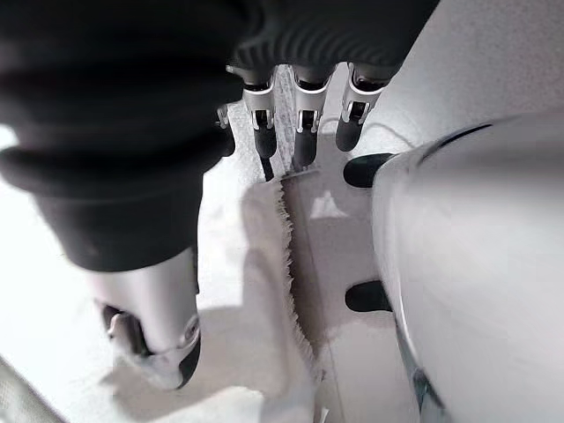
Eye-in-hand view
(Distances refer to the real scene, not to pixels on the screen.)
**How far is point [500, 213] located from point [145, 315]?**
Around 16.3 centimetres.

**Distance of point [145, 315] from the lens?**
Around 10.2 centimetres.

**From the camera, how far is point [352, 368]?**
Around 70.8 centimetres.

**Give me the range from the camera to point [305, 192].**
Around 62.2 centimetres.

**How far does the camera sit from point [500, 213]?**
Around 13.2 centimetres.

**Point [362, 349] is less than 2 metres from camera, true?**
Yes.

